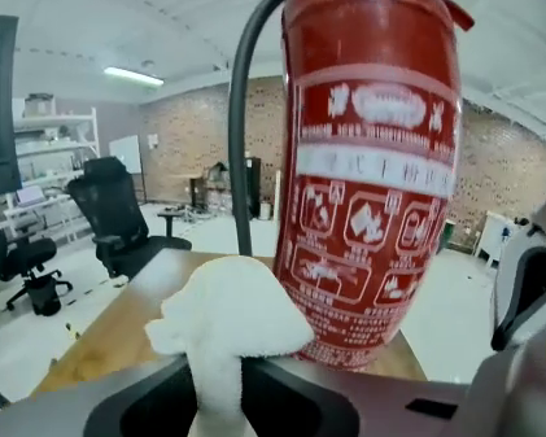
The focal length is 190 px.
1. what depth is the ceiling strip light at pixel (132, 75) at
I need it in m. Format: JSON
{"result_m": 2.27}
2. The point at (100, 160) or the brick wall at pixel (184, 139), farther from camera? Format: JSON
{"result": "brick wall at pixel (184, 139)"}
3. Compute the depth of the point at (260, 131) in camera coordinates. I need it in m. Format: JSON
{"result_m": 3.36}
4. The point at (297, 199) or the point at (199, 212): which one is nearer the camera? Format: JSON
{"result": "point at (297, 199)"}
